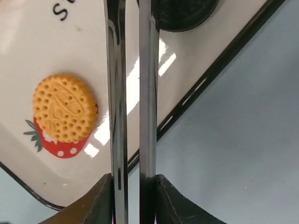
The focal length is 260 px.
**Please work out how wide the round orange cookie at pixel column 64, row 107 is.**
I'd estimate 48 millimeters.

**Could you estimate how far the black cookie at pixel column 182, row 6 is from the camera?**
Depth: 136 millimeters.

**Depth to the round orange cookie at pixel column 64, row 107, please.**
Roughly 179 millimeters.

